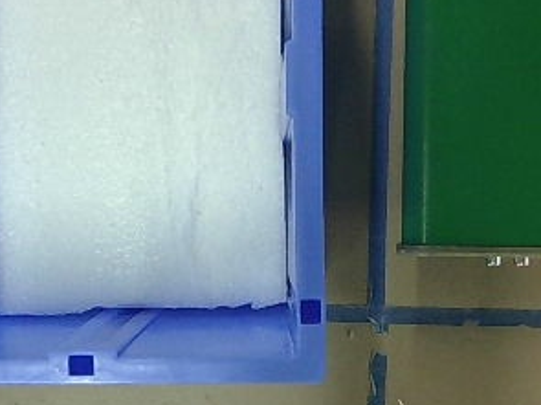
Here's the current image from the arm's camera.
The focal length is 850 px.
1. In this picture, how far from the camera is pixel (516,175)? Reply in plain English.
Along the camera's viewing axis, pixel (516,175) is 40.7 cm out.
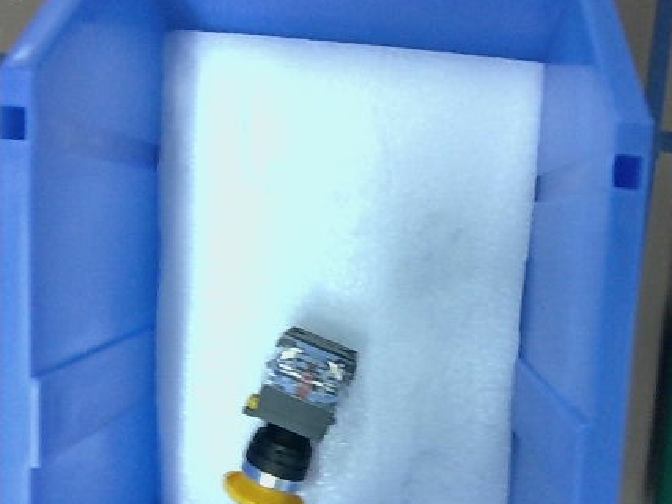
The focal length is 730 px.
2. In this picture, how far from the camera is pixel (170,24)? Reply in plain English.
Along the camera's viewing axis, pixel (170,24) is 33.9 cm out.
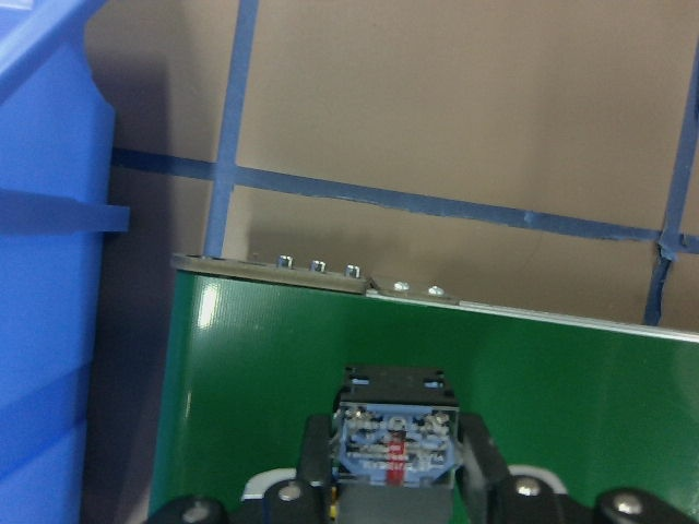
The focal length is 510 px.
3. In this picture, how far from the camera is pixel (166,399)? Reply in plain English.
Along the camera's viewing axis, pixel (166,399) is 20.6 cm out.
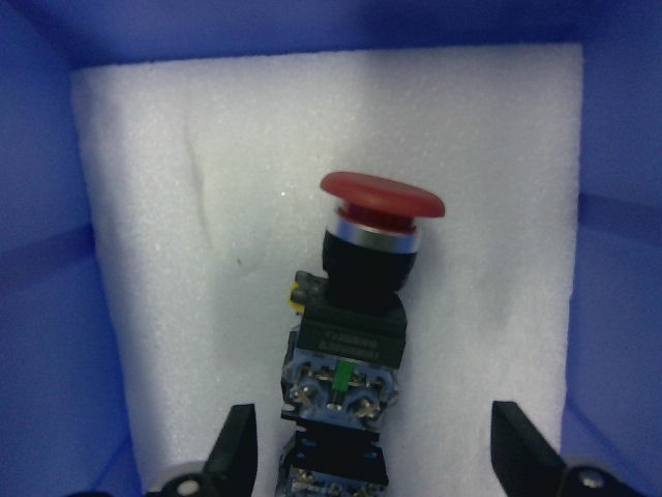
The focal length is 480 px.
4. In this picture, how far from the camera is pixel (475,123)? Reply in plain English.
Along the camera's viewing axis, pixel (475,123) is 16.4 cm out.
